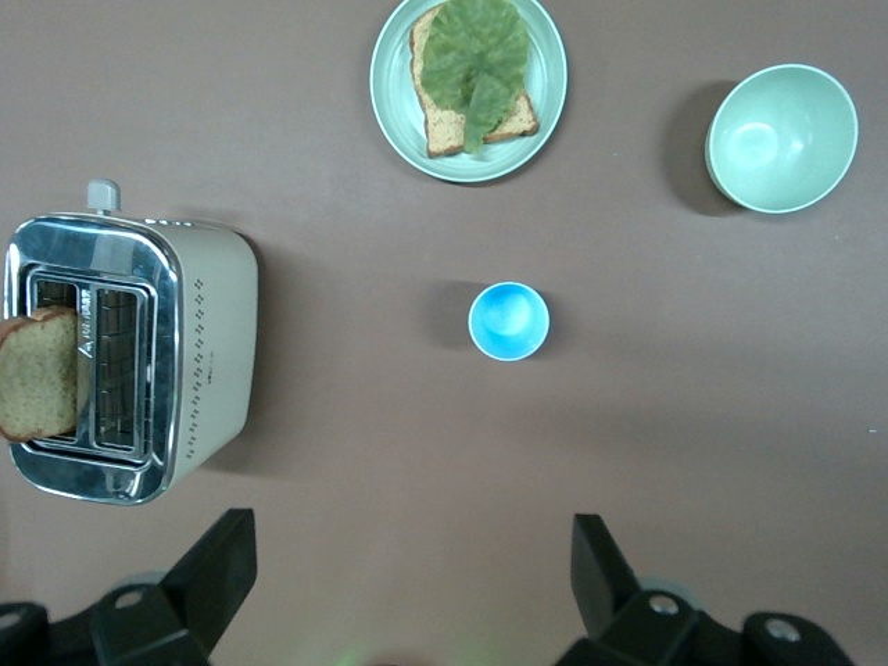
> Turning the photo upside down by flipping it top to bottom, on which side would the toaster appear, right or left?
1: left 2: right
1
> Scanning the image column by column from left to right, which do you reach first, the toaster or the bright sky blue cup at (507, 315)?
1: the toaster 2: the bright sky blue cup
1
> If the gripper was sweeping leftward in the camera view to line up with the bright sky blue cup and stopped now, which describes its error, overshot or stopped short?
1: overshot 2: stopped short
1
